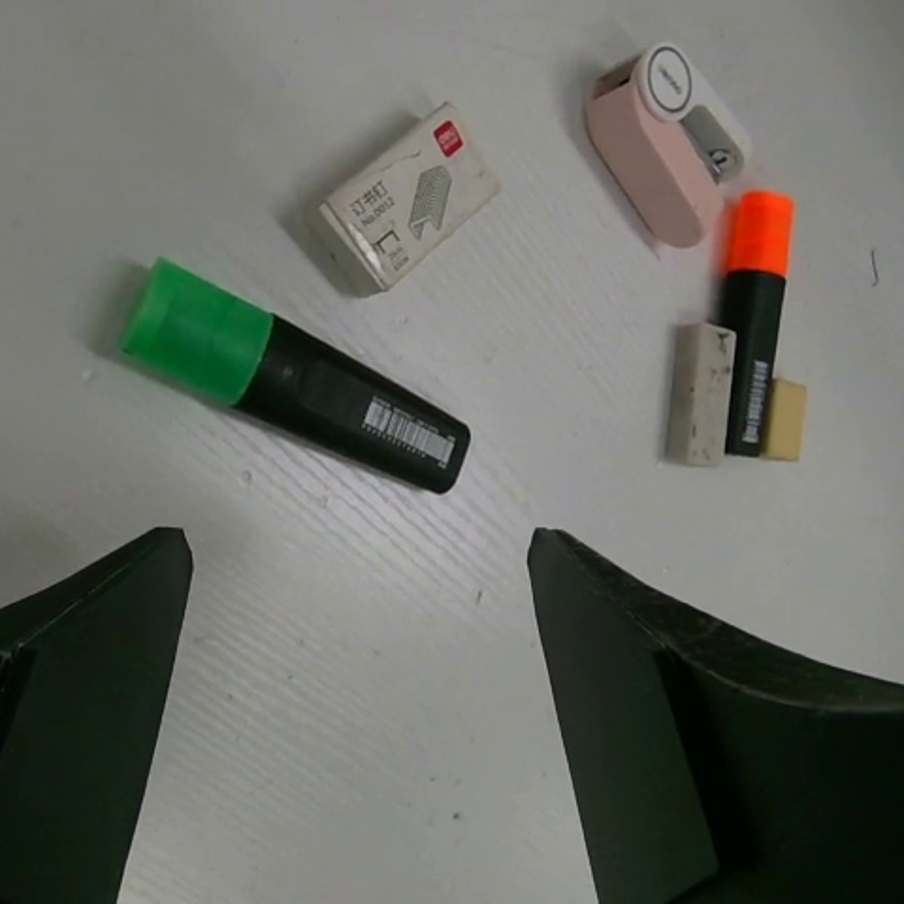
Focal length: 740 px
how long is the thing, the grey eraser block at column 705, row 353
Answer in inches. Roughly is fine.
It measures roughly 2 inches.
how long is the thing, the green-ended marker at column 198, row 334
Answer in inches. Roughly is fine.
It measures roughly 4 inches.
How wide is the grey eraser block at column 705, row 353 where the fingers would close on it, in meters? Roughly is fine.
Something like 0.02 meters.
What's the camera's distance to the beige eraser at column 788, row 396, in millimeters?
Maybe 302 millimeters.
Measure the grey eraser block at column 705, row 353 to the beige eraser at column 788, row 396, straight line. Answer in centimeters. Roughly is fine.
I get 5 centimeters.
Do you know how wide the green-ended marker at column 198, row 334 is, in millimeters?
Best guess: 25 millimeters.
